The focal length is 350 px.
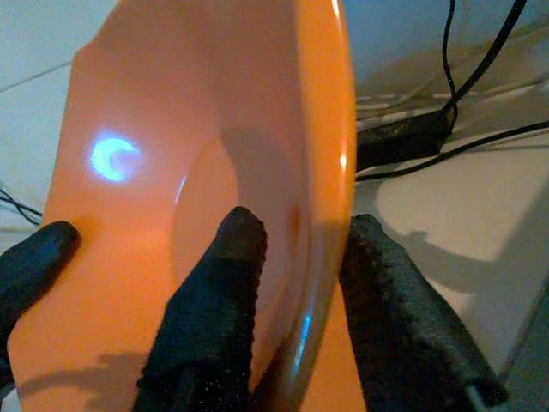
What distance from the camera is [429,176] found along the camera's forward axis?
36.9 centimetres

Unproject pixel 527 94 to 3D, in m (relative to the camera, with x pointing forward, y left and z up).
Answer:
(0.335, -0.246, 0.103)

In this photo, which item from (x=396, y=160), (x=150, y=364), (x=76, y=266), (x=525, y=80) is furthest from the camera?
(x=396, y=160)

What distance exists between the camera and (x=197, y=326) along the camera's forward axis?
0.192ft

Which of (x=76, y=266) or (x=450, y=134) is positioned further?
(x=450, y=134)

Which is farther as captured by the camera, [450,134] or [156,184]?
[450,134]

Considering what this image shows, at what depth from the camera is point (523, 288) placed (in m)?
0.209

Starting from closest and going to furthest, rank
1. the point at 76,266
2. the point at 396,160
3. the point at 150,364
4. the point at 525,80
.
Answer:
the point at 150,364 → the point at 76,266 → the point at 525,80 → the point at 396,160

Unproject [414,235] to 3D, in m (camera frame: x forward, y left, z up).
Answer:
(0.300, -0.122, -0.031)

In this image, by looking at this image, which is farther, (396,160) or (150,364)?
(396,160)

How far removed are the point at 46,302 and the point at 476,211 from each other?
31.6cm

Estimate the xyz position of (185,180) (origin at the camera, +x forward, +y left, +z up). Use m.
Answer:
(0.211, 0.055, 0.012)

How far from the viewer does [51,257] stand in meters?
0.195

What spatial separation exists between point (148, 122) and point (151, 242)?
74 millimetres

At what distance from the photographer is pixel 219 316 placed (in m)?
0.060

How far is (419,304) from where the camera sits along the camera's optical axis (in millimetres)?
62

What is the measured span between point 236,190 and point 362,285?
4.37 inches

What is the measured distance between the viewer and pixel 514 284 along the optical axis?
215 millimetres

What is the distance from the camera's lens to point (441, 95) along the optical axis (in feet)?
1.272

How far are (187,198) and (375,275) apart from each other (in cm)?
15.7

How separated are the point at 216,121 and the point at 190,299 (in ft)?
0.455

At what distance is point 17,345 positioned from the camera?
166 millimetres

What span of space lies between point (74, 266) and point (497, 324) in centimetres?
25.2
